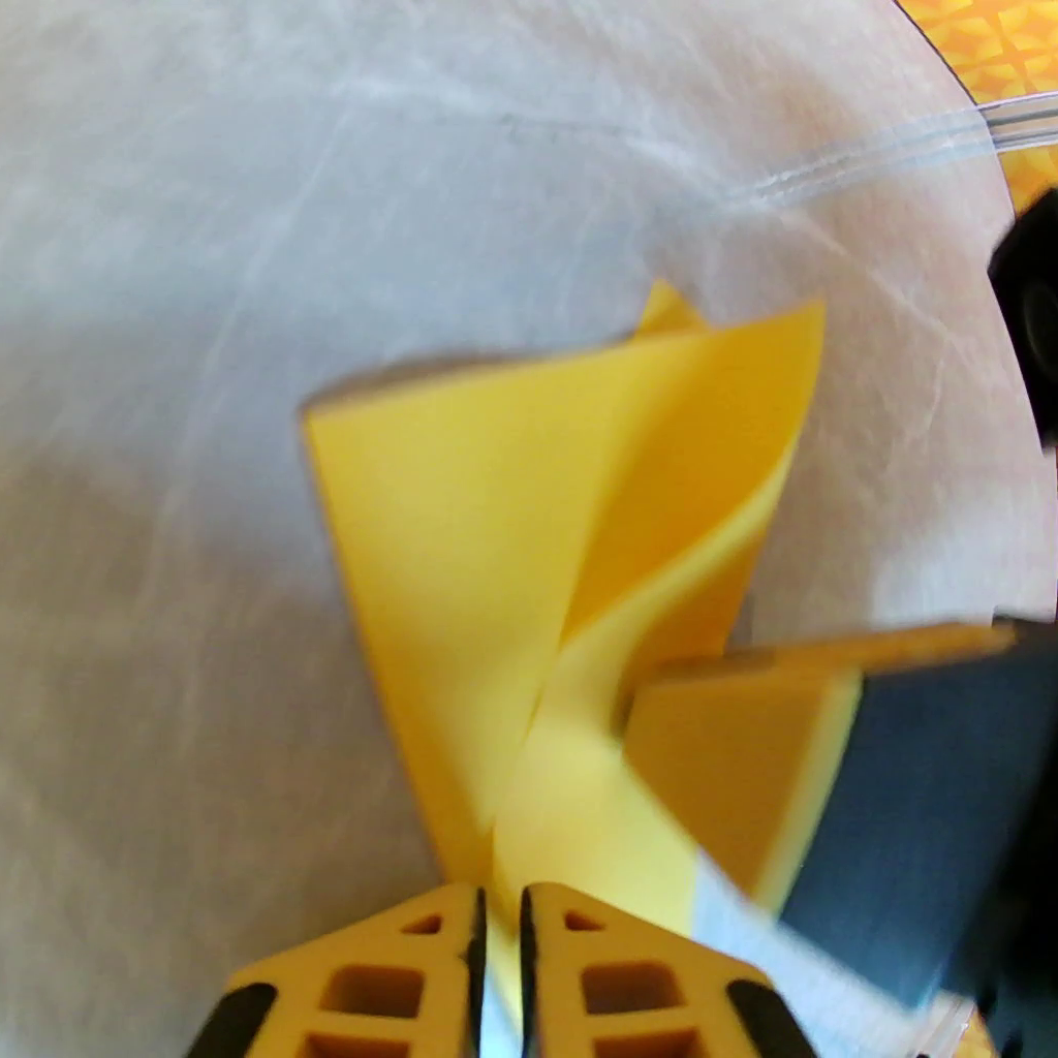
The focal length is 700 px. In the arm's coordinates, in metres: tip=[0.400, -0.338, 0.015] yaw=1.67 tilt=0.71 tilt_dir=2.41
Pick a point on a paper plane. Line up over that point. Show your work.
Paper plane: at (465, 558)
Going straight down, the gripper lands at: (440, 871)
Offset right in the image ≈ 0.003 m
Offset up in the image ≈ 0.045 m
Image right, in the arm's axes = (cos(yaw), sin(yaw)) = (cos(1.67), sin(1.67)) = (-0.099, 0.995)
Image up, in the arm's axes = (-sin(yaw), cos(yaw)) = (-0.995, -0.099)
Move = offset right × image right + offset up × image up = 0.003 × (-0.099, 0.995) + 0.045 × (-0.995, -0.099) = (-0.045, -0.001) m
Goal = tip + move = (0.400, -0.338) + (-0.045, -0.001) = (0.355, -0.339) m
Distance to move = √((-0.045)² + (-0.001)²) = 0.045 m
Lined up already (within 0.02 m)? 0.045 ≥ 0.02, so no
